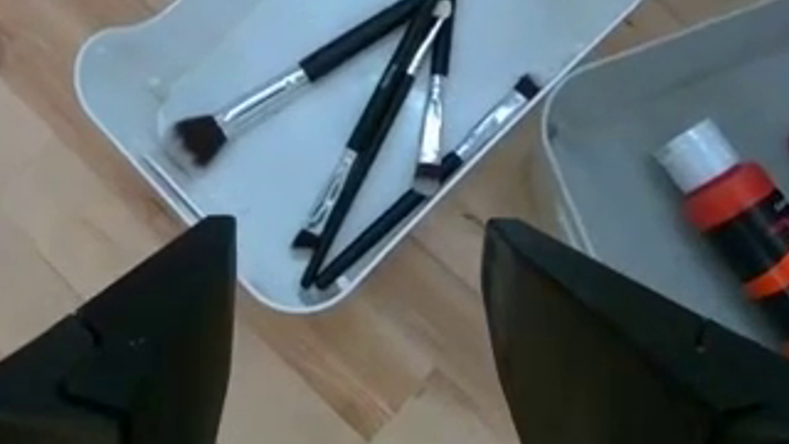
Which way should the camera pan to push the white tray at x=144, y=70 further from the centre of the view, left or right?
right

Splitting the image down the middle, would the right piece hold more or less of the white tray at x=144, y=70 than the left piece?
less

